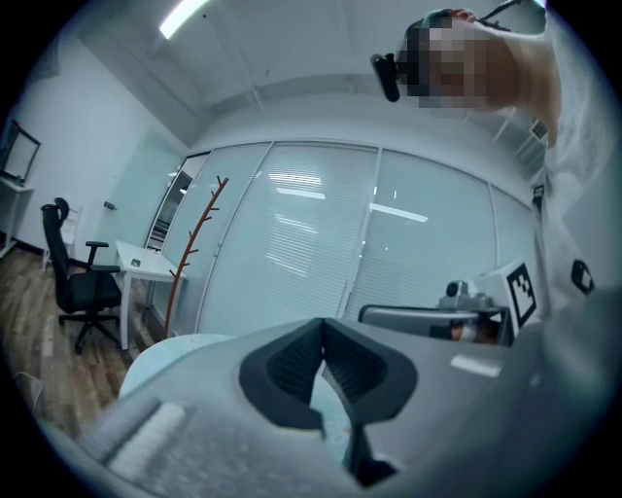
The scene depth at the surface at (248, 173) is 133.5 centimeters.
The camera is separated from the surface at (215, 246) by 117.8 centimeters.
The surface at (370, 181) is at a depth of 105.2 centimeters.
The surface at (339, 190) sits 108.4 centimeters from the camera.
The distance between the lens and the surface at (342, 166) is 113.5 centimeters.
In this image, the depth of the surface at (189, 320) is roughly 105.2 centimeters.
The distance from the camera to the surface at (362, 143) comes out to 112.8 centimeters.
